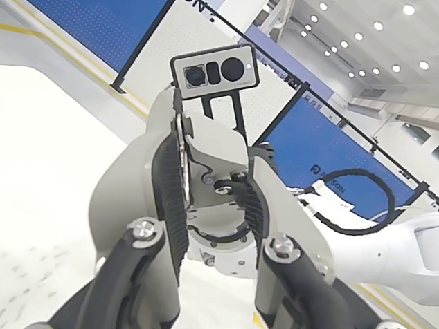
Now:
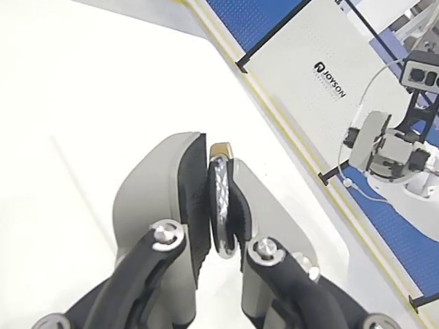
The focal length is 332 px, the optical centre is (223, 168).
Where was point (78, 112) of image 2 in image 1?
out of view
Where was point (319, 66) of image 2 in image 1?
hidden
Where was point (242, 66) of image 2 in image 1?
[118, 86]
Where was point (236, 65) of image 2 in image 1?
[111, 87]
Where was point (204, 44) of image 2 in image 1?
[23, 73]
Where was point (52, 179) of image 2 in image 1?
out of view
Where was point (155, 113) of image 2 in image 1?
out of view
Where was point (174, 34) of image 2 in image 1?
out of view
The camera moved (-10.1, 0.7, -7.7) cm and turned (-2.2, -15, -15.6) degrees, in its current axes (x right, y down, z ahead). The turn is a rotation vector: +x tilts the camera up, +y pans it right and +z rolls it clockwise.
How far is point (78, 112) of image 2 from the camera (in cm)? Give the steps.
Same point in image 1: out of view, so can't triangulate
Depth ≈ 32.4 cm
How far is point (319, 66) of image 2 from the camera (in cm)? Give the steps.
Same point in image 1: hidden, so can't triangulate
Depth ≈ 309.7 cm
